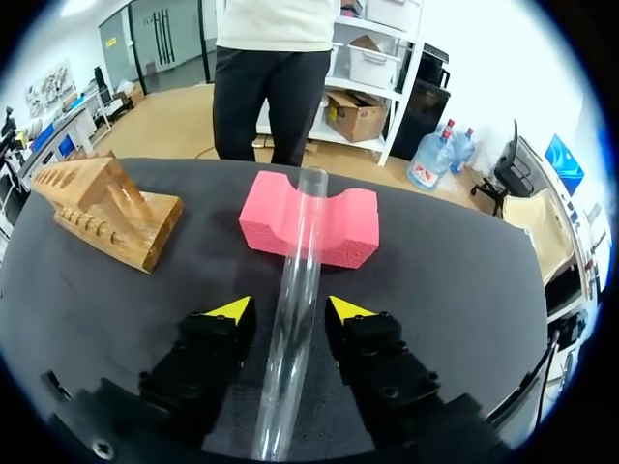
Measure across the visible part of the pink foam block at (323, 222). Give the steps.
Real span ≈ 8.2 cm
Edges: (242, 208), (379, 233)
Span in the image = √((379 - 242)² + (233 - 208)²) = 139 px
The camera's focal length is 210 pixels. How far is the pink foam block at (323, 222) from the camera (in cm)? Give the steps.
Distance from the camera = focal length × real span / span in the image = 210 × 8.2 / 139 = 12.4 cm
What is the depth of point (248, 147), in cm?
72.2
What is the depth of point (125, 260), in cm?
11.9
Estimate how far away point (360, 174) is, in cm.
131.0
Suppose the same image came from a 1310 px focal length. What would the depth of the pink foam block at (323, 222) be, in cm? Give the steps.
Distance from the camera = focal length × real span / span in the image = 1310 × 8.2 / 139 = 77.3 cm
